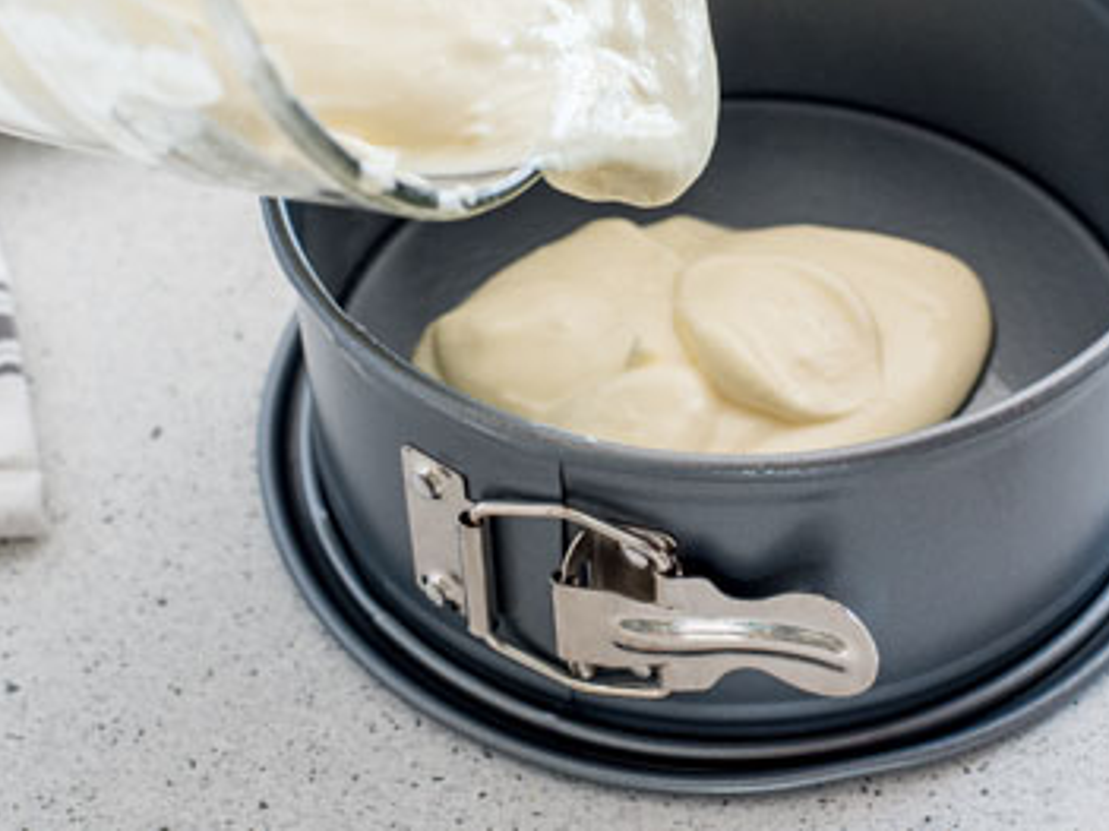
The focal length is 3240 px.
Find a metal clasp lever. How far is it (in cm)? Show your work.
Pixel: (630, 601)
Opposite edges: (415, 532), (870, 684)
Span in pixels = √((870 − 415)² + (684 − 532)²) = 480 px
Real span ≈ 8.2 cm
Distance from the camera = focal length × real span / span in pixels = 3240 × 8.2 / 480 = 55.3 cm
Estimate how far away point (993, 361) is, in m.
0.67
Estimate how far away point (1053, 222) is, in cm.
69.0
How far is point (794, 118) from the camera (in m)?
0.71
